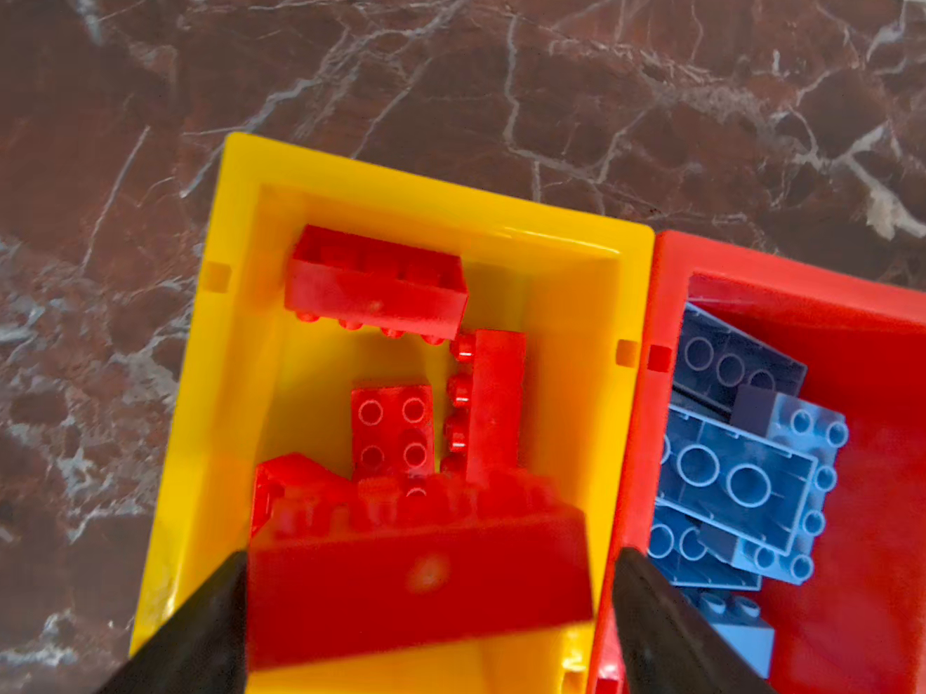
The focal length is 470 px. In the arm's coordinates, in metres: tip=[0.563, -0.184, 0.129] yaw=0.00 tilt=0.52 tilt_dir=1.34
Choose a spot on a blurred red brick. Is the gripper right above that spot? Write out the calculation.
Blurred red brick: pixel (420, 575)
Where the gripper would land: (430, 582)
Gap right in the picture ≈ -0.003 m
Gap up in the picture ≈ 0.005 m
Picture right, in the arm's axes = (cos(yaw), sin(yaw)) = (cos(0.00), sin(0.00)) = (1.000, 0.000)
Picture up, in the arm's axes = (-sin(yaw), cos(yaw)) = (0.000, 1.000)
Move = gap right * picture right + gap up * picture up = -0.003 * (1.000, 0.000) + 0.005 * (0.000, 1.000) = (-0.003, 0.005) m
Goal = tip + move = (0.563, -0.184) + (-0.003, 0.005) = (0.560, -0.179) m
Distance to move = sqrt((-0.003)^2 + 0.005^2) = 0.006 m
Lined up (within 0.02 m)? 0.006 < 0.02, so yes
